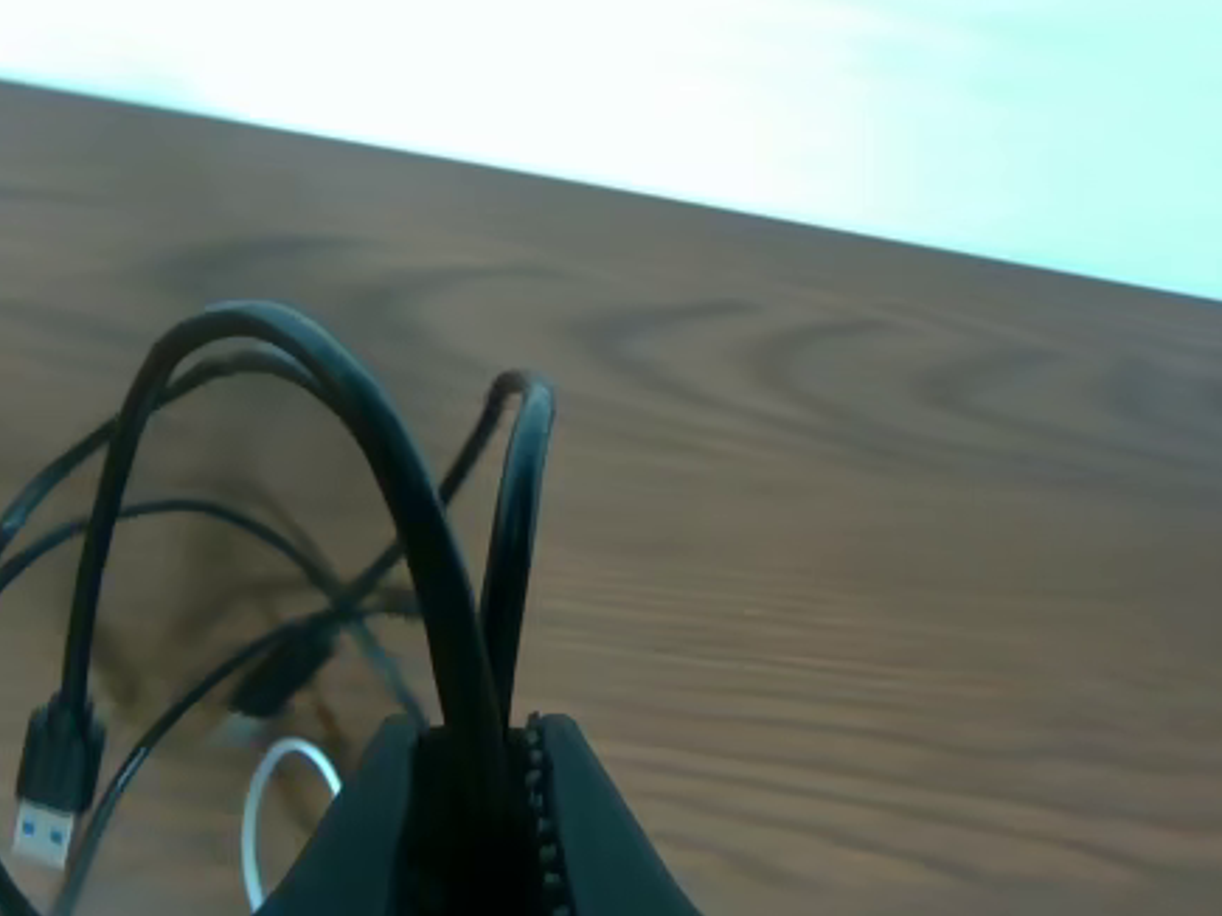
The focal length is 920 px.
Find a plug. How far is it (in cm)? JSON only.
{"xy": [66, 737], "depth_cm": 31.1}
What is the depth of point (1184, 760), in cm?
43.4
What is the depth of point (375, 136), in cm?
46.9
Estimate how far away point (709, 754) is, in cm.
37.2
